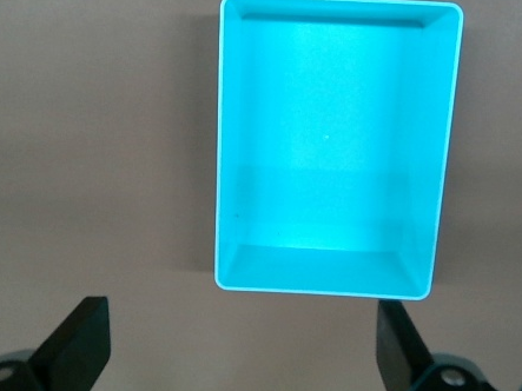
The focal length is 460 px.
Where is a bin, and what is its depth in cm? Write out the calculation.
Position in the image: (339, 1)
Opposite edges: (217, 139), (447, 152)
Size in pixels = sqrt((447 - 217)^2 + (152 - 139)^2) = 230 px
Physical size ≈ 23.9 cm
Distance = focal length * physical size / size in pixels = 460 * 23.9 / 230 = 47.8 cm
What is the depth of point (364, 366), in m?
0.61
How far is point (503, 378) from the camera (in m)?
0.61
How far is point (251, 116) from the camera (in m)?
0.56
